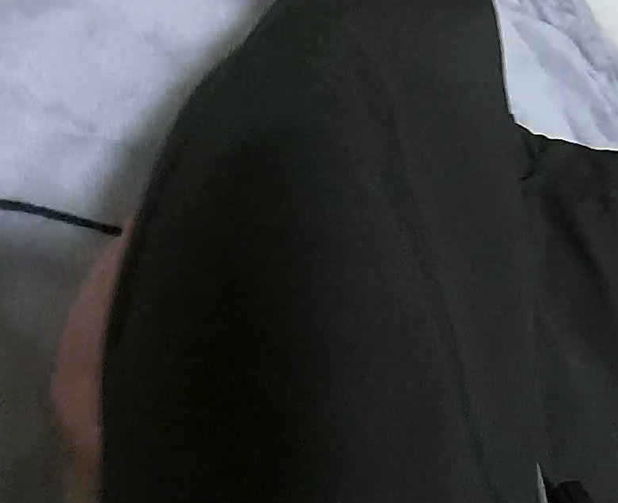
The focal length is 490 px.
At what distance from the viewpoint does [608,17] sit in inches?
25.21

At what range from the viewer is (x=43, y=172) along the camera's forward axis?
3.76 inches

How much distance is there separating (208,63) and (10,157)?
6.3 cm

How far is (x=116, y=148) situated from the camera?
0.11 metres

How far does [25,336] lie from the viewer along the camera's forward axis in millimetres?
88

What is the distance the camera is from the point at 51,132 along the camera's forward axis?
0.10 m

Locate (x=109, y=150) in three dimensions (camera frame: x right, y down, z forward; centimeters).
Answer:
(-4.7, -2.5, 10.8)

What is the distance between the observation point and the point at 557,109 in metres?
0.37

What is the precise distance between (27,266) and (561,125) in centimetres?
39.7

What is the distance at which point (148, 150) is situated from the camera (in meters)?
0.11

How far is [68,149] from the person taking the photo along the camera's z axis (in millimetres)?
101

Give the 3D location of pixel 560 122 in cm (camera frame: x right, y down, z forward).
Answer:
(20.0, -11.7, 36.4)

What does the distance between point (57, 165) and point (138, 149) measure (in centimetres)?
2.1

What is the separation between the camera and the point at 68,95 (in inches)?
4.10

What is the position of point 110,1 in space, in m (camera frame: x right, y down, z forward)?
(-0.058, -0.072, 0.119)
